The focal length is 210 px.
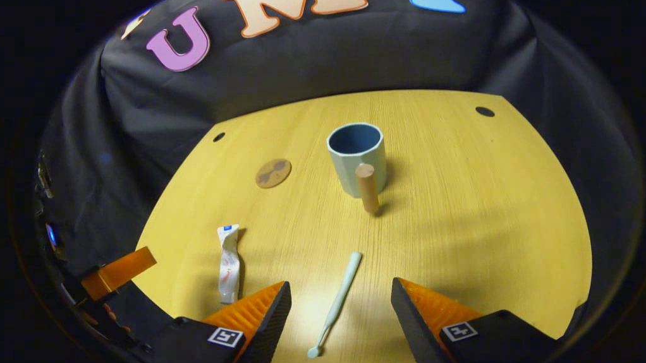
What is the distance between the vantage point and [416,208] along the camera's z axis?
276 mm

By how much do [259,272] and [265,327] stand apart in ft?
0.73

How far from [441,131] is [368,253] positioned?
12.86 inches

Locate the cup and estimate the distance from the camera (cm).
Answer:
(357,157), 24.8 cm

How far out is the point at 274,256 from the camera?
28.8 centimetres

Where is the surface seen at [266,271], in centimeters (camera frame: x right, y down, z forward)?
(-8.9, 15.3, 27.3)

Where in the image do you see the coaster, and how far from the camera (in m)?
[273, 173], 0.421 m

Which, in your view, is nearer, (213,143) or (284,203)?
(284,203)

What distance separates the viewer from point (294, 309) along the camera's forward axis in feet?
0.73

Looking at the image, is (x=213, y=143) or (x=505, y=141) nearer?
(x=505, y=141)

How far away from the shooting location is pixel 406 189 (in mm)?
305

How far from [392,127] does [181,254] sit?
0.57 meters

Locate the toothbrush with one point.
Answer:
(336, 304)

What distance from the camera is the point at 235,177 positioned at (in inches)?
18.17

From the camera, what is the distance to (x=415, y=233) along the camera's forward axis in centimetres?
24.9

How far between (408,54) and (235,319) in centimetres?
70.1

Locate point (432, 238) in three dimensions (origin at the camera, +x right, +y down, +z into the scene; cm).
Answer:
(14.7, 8.6, 23.5)

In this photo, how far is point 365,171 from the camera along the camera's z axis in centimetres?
22.4

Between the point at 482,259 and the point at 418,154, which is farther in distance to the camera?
the point at 418,154

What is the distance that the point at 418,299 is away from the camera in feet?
0.32
